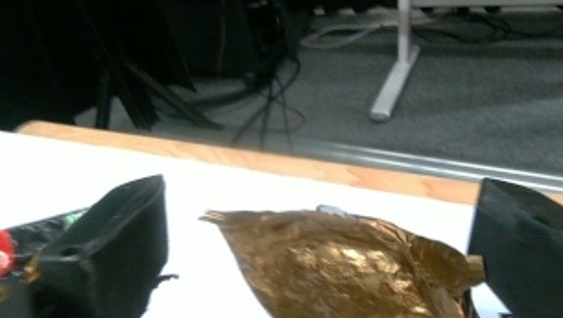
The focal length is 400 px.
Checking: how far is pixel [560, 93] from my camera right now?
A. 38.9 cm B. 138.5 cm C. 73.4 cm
B
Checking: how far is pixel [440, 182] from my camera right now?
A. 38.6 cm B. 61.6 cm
A
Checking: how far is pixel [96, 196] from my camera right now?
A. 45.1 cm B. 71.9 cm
A
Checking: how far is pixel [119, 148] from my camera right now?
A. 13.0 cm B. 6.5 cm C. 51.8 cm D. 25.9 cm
C
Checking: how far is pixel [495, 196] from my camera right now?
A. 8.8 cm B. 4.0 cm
A
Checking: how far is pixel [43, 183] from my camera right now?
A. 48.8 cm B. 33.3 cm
A
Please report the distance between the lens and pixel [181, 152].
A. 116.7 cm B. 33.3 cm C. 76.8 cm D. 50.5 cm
D
